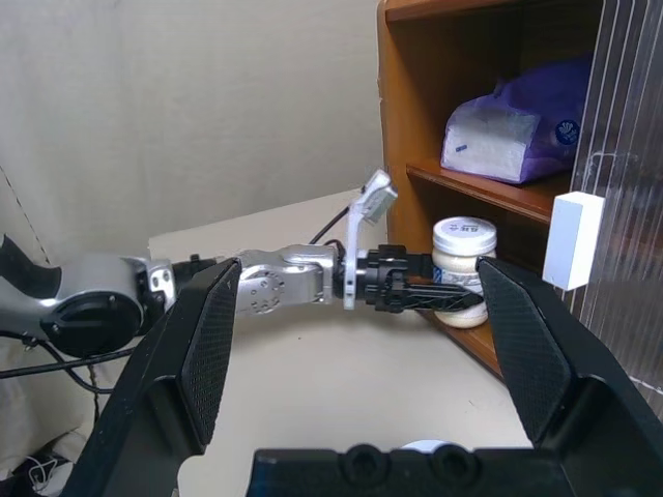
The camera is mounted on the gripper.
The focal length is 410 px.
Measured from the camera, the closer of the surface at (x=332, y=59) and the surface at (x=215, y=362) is the surface at (x=215, y=362).
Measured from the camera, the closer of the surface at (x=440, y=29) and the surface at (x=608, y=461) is the surface at (x=608, y=461).
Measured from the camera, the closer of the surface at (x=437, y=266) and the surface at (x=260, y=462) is the surface at (x=260, y=462).
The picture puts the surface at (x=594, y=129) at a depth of 20.9 cm.
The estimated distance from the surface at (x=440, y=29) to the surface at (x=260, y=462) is 38.2 cm.
